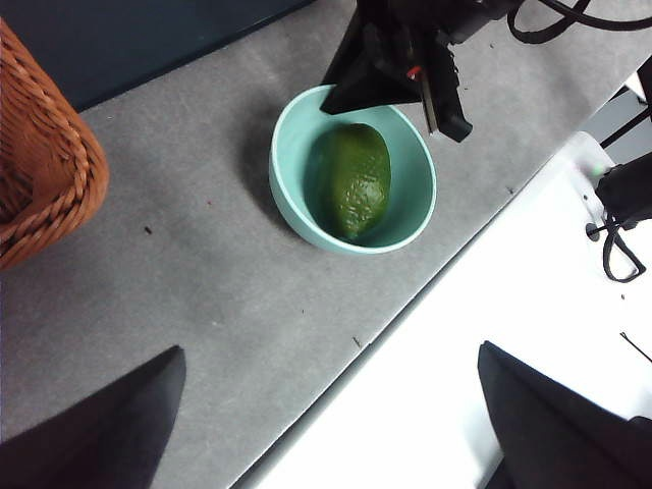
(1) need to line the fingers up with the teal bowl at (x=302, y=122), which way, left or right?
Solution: Left for the teal bowl at (x=302, y=122).
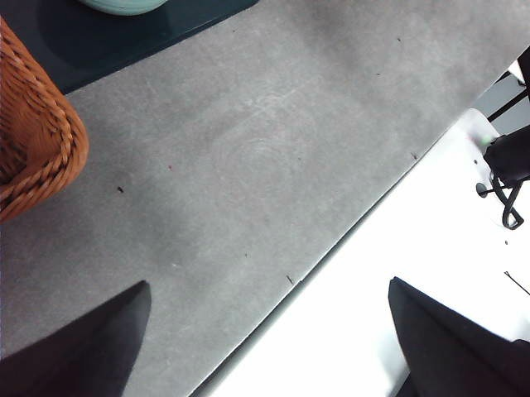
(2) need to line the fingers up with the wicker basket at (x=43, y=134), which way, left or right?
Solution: Left for the wicker basket at (x=43, y=134).
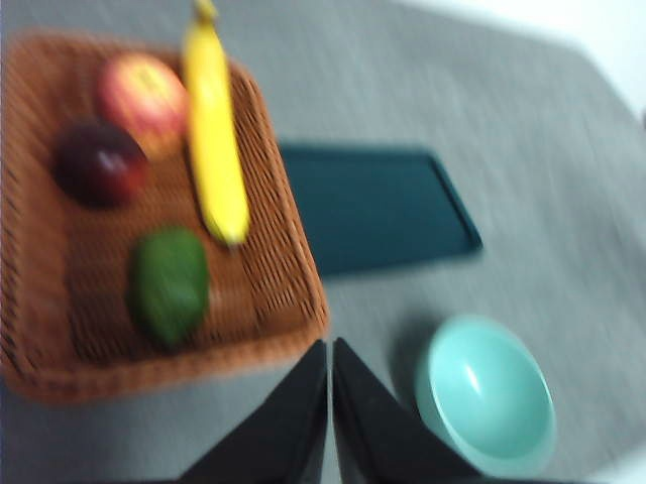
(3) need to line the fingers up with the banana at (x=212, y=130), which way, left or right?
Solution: Left for the banana at (x=212, y=130).
